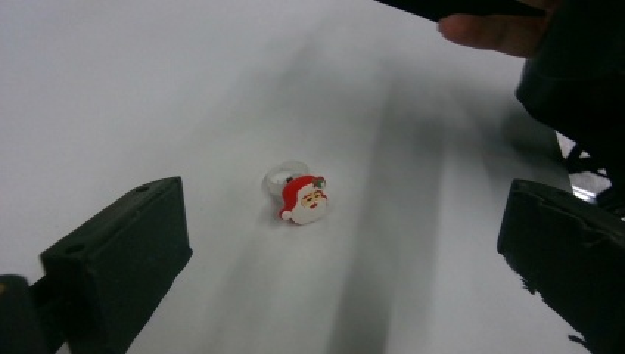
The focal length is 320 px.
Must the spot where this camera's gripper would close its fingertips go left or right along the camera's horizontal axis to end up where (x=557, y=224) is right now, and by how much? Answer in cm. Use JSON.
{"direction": "right", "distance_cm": 4.4}

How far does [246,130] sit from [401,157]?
0.292ft

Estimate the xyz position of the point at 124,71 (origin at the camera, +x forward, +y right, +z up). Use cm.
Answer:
(17.9, -10.5, 5.9)

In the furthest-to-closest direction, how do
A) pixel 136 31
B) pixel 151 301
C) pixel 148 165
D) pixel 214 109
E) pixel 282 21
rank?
pixel 282 21
pixel 136 31
pixel 214 109
pixel 148 165
pixel 151 301

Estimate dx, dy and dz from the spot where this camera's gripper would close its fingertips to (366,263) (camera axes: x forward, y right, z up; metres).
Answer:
(0.028, 0.014, -0.031)

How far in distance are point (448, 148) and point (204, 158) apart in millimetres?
145

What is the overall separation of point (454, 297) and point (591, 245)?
0.281ft

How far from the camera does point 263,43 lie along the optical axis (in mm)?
224

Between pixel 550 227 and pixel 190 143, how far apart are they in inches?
5.77

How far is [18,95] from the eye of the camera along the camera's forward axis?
15.5cm

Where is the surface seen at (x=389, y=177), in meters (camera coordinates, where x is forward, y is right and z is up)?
(0.173, 0.043, -0.001)

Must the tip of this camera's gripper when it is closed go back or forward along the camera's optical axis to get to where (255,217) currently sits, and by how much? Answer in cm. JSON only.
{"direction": "forward", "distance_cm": 3.0}

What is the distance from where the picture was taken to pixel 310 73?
8.42 inches

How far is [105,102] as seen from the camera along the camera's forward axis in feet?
0.54

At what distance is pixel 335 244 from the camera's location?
0.14 m

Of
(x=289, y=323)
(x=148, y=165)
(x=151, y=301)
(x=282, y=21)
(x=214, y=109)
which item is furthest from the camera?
(x=282, y=21)

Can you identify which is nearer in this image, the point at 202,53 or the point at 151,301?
the point at 151,301

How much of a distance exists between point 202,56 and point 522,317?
22.2 cm

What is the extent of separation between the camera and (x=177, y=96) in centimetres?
17.6

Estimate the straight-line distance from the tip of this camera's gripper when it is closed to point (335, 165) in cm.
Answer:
5.9

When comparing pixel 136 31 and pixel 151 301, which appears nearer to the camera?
pixel 151 301

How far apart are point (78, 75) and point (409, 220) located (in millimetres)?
190

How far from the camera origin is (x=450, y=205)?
17.0cm

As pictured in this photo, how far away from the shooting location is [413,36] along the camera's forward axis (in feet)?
0.91

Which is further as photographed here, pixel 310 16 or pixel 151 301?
pixel 310 16

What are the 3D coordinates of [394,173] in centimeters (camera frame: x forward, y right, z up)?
(17.6, 4.6, 0.2)

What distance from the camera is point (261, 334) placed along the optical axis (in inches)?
4.52
